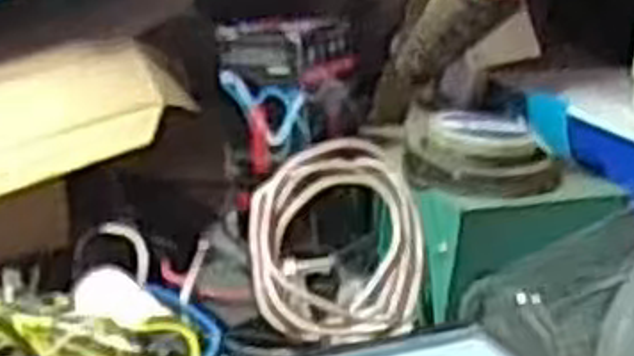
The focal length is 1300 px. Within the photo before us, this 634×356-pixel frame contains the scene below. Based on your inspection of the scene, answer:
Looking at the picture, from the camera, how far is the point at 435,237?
2.086 ft

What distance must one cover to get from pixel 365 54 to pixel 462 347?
27.5 cm

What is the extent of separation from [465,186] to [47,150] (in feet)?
0.640

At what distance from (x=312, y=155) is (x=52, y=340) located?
0.486ft

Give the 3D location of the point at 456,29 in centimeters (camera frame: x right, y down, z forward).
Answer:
(6.8, -7.3, 63.6)

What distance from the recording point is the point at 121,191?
701mm

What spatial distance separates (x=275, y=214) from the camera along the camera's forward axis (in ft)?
2.029

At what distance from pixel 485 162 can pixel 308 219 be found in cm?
9.3

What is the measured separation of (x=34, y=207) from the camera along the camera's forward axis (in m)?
0.660

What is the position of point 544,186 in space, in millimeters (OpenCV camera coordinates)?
(114, 4, 651)

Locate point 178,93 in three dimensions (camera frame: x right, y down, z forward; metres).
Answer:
(-0.068, -0.042, 0.662)

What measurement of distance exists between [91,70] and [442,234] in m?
0.185

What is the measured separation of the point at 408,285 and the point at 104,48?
0.185 meters

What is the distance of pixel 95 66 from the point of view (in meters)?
0.635

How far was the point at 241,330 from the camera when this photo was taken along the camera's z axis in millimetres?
627

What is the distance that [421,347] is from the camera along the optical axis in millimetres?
545

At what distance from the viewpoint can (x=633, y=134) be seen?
76.8 centimetres

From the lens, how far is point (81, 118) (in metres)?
0.625
